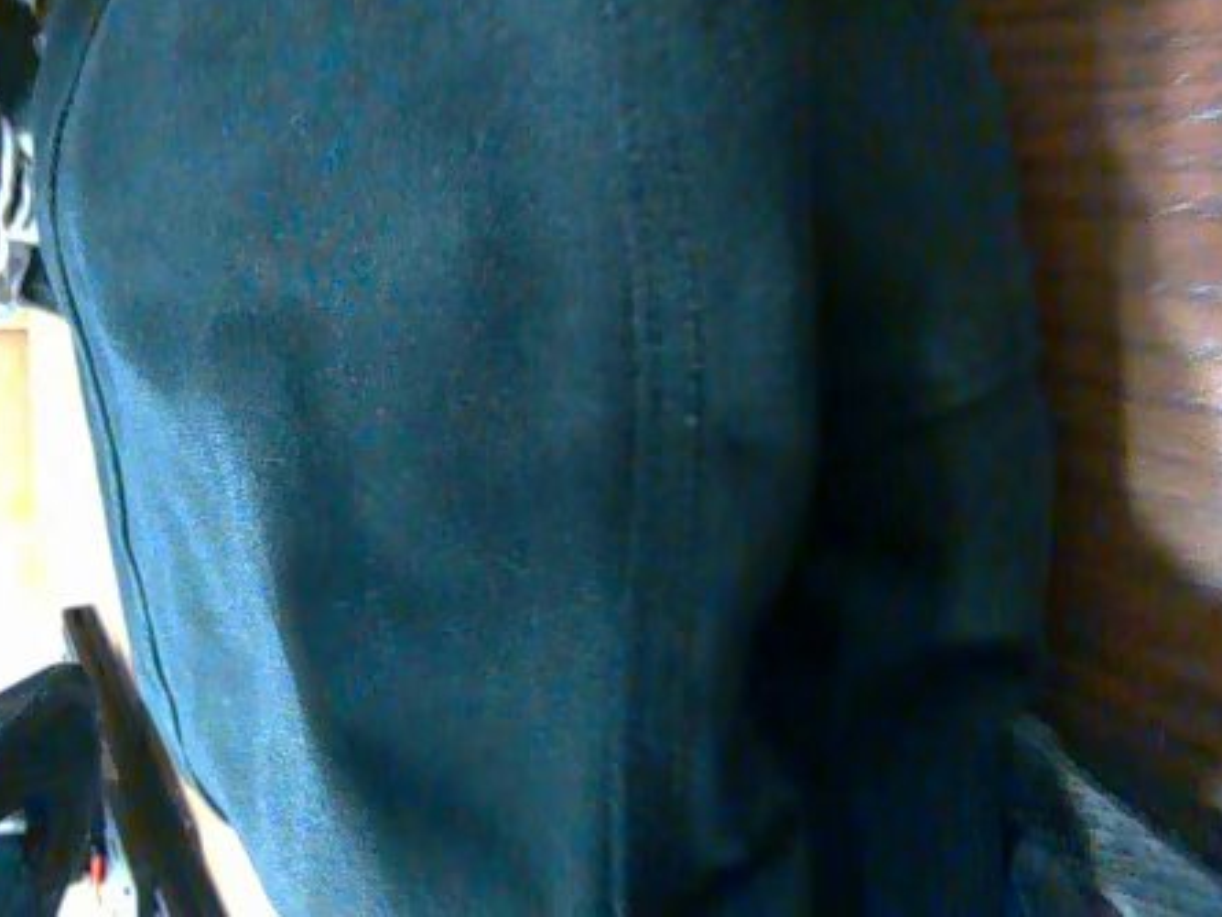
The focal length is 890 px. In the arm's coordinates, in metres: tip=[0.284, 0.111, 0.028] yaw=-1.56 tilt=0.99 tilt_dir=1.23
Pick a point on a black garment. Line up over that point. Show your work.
Black garment: pixel (539, 273)
Where the gripper would land: (520, 745)
Gap right in the picture ≈ 0.005 m
Gap up in the picture ≈ 0.050 m
Picture right, in the arm's axes = (cos(yaw), sin(yaw)) = (cos(-1.56), sin(-1.56)) = (0.011, -1.000)
Picture up, in the arm's axes = (-sin(yaw), cos(yaw)) = (1.000, 0.011)
Move = gap right × picture right + gap up × picture up = 0.005 × (0.011, -1.000) + 0.050 × (1.000, 0.011) = (0.050, -0.004) m
New position = tip + move = (0.284, 0.111) + (0.050, -0.004) = (0.334, 0.107) m
Length of the move = √(0.050² + (-0.004)²) = 0.050 m
Lined up already (within 0.02 m)? 0.050 ≥ 0.02, so no
